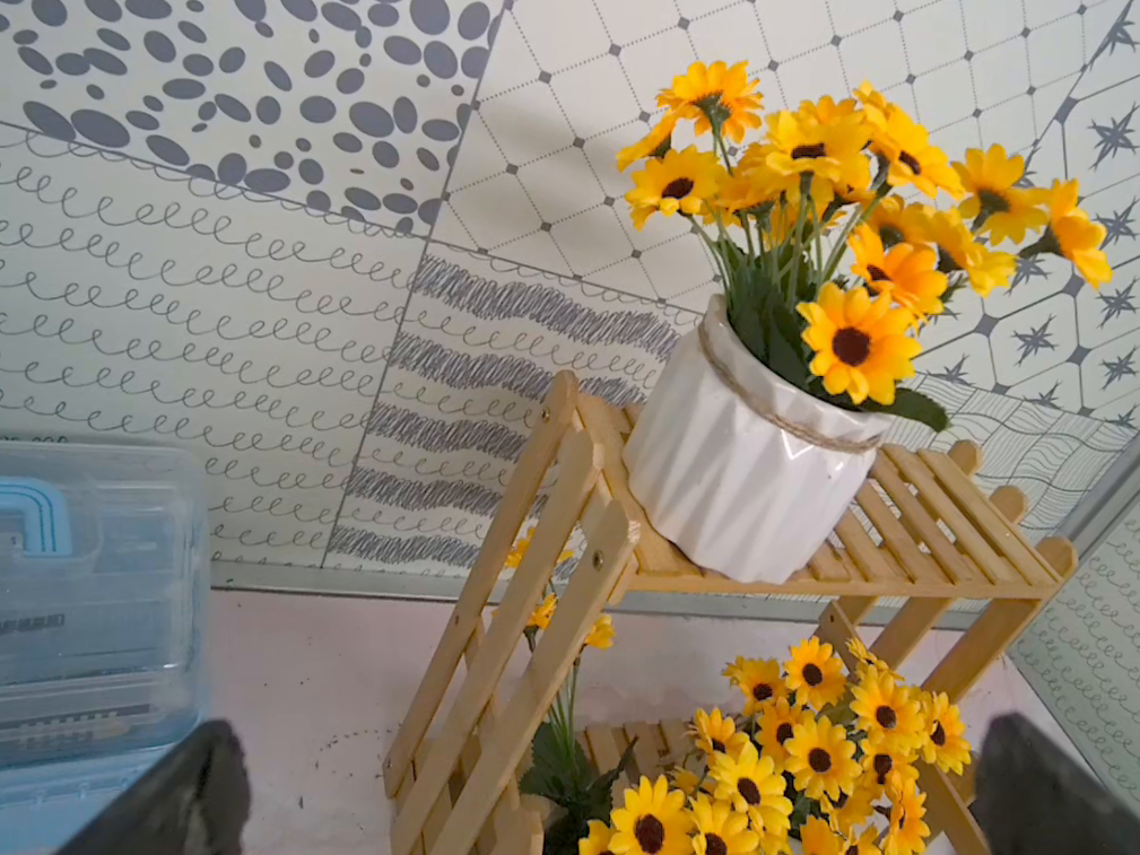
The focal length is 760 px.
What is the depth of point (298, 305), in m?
0.473
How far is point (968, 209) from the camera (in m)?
0.282
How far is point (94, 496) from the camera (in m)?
0.409
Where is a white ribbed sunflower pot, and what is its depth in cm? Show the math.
Location: (750, 459)
Edges: (653, 391), (839, 519)
Size in pixels = √((839 - 653)² + (519 - 391)²) = 226 px
Real size ≈ 8.5 cm
Depth = focal length · real size / size in pixels = 760 · 8.5 / 226 = 28.6 cm
